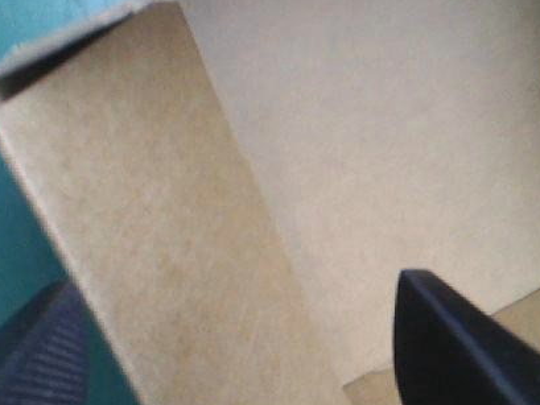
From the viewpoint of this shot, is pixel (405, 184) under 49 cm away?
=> Yes
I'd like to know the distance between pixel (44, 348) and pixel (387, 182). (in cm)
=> 19.9 cm
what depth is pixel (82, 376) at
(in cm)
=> 11.7 cm
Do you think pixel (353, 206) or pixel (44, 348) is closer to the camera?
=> Pixel (44, 348)
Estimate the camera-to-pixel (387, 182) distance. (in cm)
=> 27.5 cm
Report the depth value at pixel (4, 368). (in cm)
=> 8.6 cm
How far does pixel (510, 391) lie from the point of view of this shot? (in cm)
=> 8.1 cm
